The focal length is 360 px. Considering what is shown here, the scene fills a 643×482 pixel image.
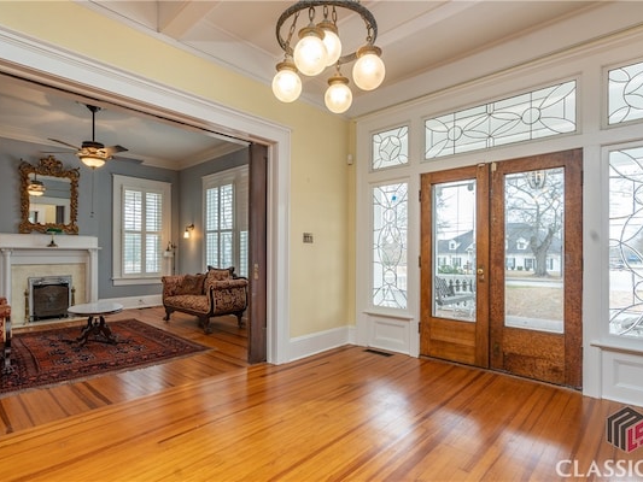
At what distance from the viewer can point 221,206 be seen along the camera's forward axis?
7.29m

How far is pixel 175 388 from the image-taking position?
3255mm

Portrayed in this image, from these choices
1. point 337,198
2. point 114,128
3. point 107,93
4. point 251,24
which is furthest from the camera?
point 114,128

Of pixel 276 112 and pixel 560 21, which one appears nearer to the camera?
pixel 560 21

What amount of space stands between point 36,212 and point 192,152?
116 inches

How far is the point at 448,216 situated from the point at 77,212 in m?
6.67

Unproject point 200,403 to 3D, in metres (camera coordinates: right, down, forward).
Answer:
(-0.99, 1.33, 2.93)

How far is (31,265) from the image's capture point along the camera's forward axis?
625 centimetres

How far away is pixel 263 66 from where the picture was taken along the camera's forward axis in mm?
3760

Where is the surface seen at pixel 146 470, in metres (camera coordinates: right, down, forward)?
(-0.98, 1.29, 2.02)

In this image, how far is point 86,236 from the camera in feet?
22.6

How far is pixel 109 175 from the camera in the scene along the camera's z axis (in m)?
7.30

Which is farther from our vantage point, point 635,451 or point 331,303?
point 331,303

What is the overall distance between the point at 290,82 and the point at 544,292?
9.80 ft

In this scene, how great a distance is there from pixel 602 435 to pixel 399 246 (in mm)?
2522

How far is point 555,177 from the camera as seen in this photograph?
3.35 m

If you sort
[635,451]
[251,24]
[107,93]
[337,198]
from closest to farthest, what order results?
[635,451]
[107,93]
[251,24]
[337,198]

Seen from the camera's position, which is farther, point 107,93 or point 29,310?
point 29,310

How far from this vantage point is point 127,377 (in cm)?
352

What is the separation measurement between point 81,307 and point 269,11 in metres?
4.35

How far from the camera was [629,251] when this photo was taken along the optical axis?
9.75ft

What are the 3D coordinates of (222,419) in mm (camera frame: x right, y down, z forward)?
(-727, 1316, 2639)

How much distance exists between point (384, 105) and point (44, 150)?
20.1 ft
